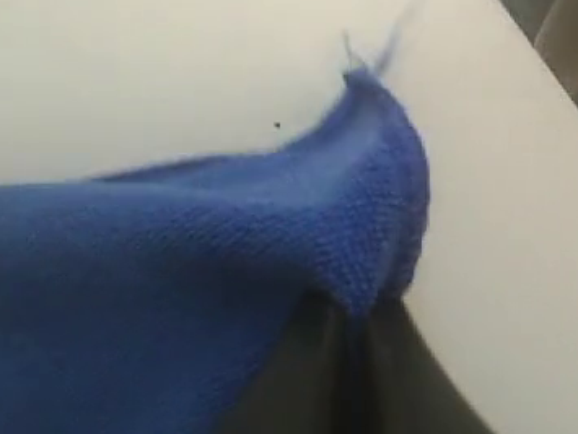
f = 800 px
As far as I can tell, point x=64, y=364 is 216 millimetres from the camera.
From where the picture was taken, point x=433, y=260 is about 229 millimetres away.
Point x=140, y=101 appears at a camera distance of 245 millimetres.
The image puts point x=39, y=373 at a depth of 219 millimetres.
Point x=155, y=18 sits 247 millimetres from the camera.
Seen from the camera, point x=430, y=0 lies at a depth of 236 millimetres.
